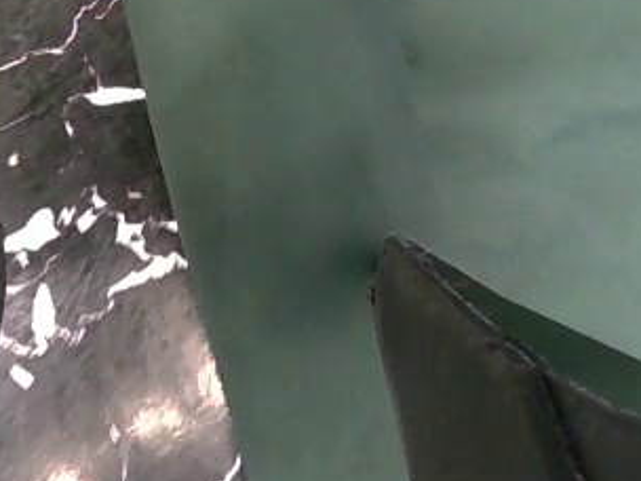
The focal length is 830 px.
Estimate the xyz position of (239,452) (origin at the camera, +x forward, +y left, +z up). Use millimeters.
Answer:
(212, 21, -52)

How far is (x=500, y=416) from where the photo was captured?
0.095 meters

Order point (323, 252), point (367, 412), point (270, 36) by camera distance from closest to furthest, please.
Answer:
point (270, 36) → point (323, 252) → point (367, 412)

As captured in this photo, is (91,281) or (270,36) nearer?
(270,36)

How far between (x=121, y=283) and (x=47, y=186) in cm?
2.9

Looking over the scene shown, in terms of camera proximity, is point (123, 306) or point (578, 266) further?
point (578, 266)

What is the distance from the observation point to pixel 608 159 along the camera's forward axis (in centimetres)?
20.8

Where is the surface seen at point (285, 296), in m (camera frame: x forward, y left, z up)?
(0.190, 0.008, -0.012)

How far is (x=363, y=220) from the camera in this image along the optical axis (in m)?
0.185

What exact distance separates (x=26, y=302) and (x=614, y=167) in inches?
5.63

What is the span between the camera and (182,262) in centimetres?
19.2

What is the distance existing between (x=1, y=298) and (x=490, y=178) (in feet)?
0.378

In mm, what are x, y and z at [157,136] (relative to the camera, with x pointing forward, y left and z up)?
(176, 36, 23)

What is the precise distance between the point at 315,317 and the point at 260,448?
0.040 meters

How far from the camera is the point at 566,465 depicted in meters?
0.080

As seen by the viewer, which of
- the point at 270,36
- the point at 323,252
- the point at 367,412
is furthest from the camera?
the point at 367,412

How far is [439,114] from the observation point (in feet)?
0.635

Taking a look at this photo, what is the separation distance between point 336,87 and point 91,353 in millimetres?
85

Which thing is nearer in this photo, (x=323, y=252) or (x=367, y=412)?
(x=323, y=252)

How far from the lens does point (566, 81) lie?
0.652 ft

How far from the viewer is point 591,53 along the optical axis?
198 millimetres

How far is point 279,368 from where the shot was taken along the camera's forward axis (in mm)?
198

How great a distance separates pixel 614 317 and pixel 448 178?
60mm
